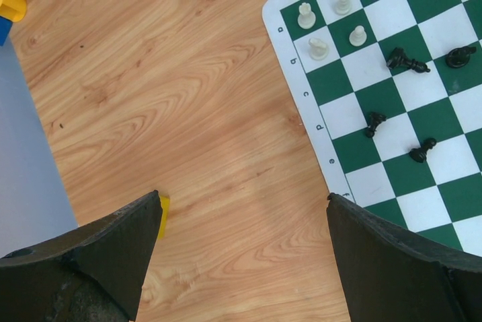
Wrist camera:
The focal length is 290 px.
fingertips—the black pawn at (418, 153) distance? around 20.0 centimetres
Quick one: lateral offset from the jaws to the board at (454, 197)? right by 19.2 centimetres
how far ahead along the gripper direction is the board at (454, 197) around 6.3 centimetres
